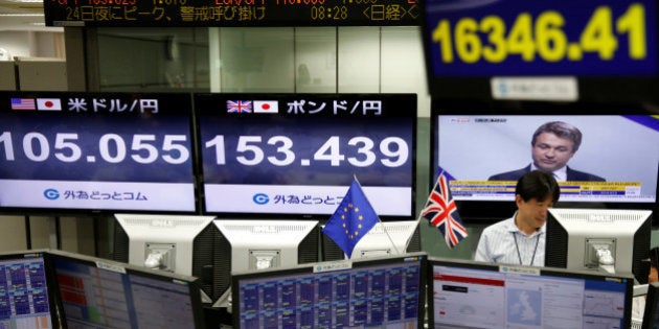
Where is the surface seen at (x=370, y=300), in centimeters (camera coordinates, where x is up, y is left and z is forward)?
(-48, -15, 212)

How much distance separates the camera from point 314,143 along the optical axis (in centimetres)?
362

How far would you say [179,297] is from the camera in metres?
2.00

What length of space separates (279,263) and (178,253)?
0.44 meters

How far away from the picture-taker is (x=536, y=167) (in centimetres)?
405

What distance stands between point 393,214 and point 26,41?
15.3 meters

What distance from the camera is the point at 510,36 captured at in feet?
3.65

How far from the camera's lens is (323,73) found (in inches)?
196

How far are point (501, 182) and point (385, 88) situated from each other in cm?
146

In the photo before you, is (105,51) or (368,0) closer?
(368,0)

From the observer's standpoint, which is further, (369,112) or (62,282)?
(369,112)

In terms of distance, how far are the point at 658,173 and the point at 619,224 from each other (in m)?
1.81

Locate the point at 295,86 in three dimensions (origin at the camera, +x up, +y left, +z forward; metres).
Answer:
(0.66, 0.28, 4.99)

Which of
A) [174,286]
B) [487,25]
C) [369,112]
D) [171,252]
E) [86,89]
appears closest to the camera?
[487,25]

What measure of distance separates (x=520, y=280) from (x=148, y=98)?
8.31 feet

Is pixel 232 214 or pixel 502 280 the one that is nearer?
pixel 502 280

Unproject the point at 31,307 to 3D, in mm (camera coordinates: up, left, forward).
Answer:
(-548, 1139, 2281)

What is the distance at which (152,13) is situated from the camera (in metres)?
3.83

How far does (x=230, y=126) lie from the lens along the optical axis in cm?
362

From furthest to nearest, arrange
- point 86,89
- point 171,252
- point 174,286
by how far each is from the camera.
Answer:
point 86,89 → point 171,252 → point 174,286

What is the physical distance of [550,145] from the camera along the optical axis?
4004 mm

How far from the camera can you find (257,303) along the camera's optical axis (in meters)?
2.02

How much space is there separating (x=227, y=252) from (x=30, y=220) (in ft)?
8.37
